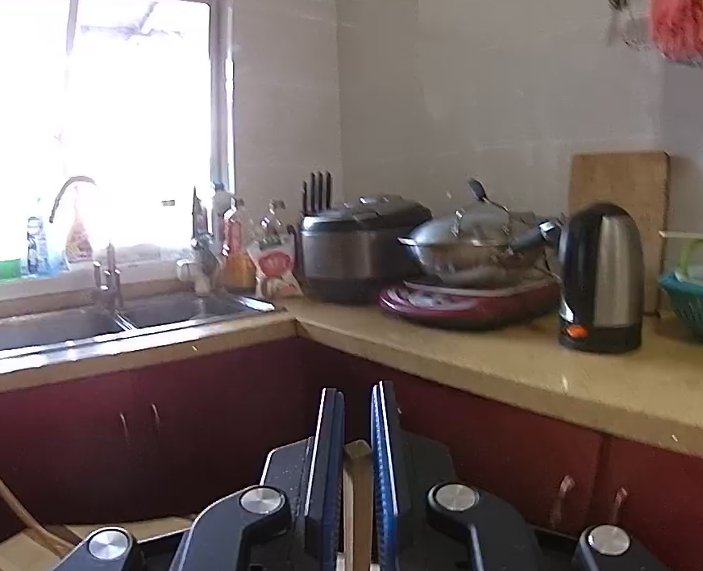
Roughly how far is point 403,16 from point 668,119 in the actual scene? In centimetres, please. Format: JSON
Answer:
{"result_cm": 95.9}
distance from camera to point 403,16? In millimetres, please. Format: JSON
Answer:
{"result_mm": 1477}
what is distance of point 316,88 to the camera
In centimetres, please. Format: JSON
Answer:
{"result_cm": 174.8}
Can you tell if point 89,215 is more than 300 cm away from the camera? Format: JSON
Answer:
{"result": false}
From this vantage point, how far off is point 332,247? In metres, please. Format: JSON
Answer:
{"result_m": 1.169}
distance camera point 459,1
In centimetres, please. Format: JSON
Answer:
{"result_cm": 128.7}
